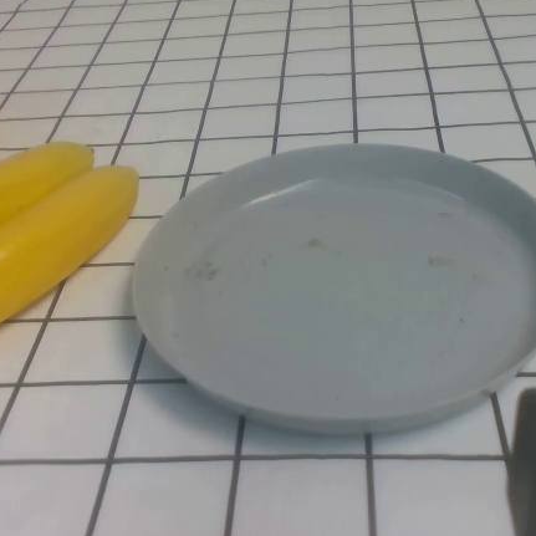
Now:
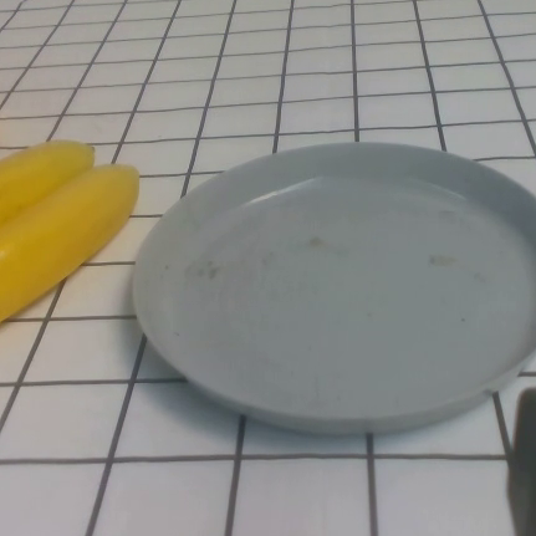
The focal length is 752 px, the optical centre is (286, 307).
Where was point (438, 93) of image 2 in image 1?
[436, 95]
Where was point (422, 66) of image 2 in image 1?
[420, 68]
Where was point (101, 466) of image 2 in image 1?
[101, 467]
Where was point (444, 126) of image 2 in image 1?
[442, 127]
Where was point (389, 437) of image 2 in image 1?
[388, 437]
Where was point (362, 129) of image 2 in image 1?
[361, 131]
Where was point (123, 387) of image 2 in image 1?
[123, 387]
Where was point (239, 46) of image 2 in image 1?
[238, 47]
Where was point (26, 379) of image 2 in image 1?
[26, 380]
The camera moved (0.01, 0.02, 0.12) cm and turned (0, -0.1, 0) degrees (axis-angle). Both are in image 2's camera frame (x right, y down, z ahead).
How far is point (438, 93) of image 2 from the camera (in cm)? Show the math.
In image 1: (436, 95)
Lens distortion: small
Without the rotation = (436, 95) rotated by (0, 0.1, 0) degrees = (437, 95)
Shift in y = 95 − 93 = 2 px, too small to triangulate
Estimated depth ≈ 48.4 cm
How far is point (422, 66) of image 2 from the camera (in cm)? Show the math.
In image 1: (420, 68)
Lens distortion: small
Without the rotation = (420, 68) rotated by (0, 0.1, 0) degrees = (421, 68)
Shift in y = 68 − 66 = 2 px, too small to triangulate
Estimated depth ≈ 51.5 cm
